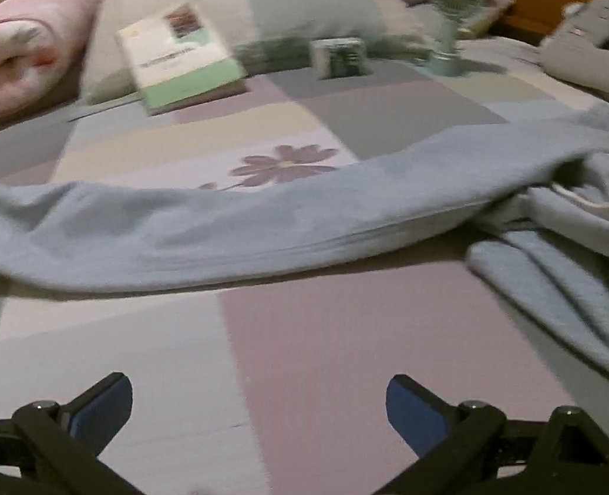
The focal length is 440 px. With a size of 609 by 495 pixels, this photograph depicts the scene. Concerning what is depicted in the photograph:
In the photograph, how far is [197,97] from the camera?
2.132ft

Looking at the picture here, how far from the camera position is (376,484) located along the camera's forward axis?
0.587 ft

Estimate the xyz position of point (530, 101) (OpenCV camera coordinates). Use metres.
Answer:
(0.349, -0.225, 0.583)

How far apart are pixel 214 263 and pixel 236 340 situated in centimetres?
7.3

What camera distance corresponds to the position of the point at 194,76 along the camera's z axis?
66.0cm

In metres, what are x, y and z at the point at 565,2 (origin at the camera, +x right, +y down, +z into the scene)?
(0.648, -0.600, 0.800)

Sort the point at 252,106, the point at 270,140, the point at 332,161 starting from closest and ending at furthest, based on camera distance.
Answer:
1. the point at 332,161
2. the point at 270,140
3. the point at 252,106

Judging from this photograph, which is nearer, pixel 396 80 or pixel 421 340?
pixel 421 340

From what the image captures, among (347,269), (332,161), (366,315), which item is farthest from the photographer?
(332,161)

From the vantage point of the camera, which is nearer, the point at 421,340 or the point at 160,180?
the point at 421,340

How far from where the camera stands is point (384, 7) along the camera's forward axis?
760mm

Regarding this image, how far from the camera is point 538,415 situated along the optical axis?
0.20 meters

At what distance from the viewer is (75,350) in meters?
0.25

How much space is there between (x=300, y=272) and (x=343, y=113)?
323 millimetres

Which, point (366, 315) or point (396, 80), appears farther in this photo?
point (396, 80)

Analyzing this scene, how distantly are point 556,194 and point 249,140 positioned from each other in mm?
354

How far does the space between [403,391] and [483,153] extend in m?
0.26

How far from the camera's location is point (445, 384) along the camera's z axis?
0.22m

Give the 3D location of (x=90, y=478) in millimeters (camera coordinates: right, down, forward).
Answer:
(-36, 39, 60)

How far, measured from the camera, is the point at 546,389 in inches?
8.25

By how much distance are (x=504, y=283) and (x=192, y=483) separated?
22.1cm

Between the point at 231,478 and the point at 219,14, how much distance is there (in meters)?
0.76

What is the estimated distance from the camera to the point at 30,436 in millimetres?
70
